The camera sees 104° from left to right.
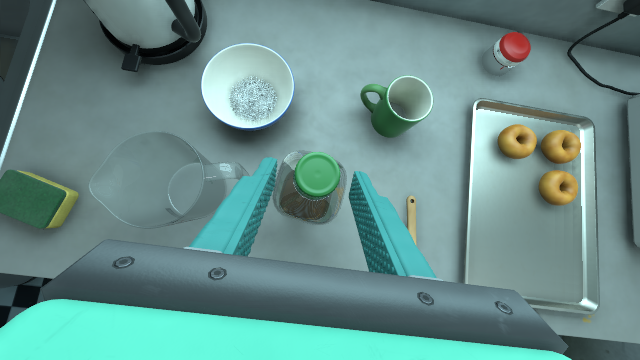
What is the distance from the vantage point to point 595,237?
0.494 m

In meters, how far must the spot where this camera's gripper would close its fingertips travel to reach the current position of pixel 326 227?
0.270

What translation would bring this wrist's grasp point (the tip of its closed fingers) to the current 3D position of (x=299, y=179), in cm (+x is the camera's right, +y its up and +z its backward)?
(-1.1, -0.1, 1.6)

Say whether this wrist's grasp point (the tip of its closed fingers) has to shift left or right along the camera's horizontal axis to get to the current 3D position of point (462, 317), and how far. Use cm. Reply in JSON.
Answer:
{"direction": "right", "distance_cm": 4.3}

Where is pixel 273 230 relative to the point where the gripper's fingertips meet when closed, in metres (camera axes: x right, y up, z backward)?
(-0.078, -0.092, -0.245)

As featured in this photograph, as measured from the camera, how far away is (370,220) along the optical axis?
0.468 feet

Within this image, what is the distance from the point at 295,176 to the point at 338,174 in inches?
1.30

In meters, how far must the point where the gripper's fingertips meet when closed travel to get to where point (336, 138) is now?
0.293

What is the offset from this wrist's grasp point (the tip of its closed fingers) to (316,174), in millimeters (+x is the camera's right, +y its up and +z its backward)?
(2, 3, 14)

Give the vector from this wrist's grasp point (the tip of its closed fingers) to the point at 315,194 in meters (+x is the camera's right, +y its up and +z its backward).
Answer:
(0.001, -0.012, 0.016)

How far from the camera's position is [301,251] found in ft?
1.486

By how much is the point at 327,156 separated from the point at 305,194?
34 mm

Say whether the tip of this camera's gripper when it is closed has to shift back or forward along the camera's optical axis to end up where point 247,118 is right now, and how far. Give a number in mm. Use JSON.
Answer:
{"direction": "forward", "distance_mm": 250}

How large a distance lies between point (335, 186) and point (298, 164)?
0.108 ft

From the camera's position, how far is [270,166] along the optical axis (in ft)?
0.597

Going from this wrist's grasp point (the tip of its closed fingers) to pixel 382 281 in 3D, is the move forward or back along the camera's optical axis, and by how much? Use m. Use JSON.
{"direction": "back", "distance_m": 0.132}

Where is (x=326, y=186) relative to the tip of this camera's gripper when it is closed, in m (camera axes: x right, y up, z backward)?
(0.010, -0.006, 0.015)

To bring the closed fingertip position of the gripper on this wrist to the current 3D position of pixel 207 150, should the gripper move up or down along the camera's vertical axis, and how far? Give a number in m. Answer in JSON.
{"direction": "up", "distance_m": 0.052}

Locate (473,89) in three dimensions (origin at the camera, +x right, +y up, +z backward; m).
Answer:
(0.321, 0.190, -0.532)

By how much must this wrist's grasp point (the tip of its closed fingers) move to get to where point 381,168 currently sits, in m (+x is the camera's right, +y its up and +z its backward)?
(0.123, 0.021, -0.281)
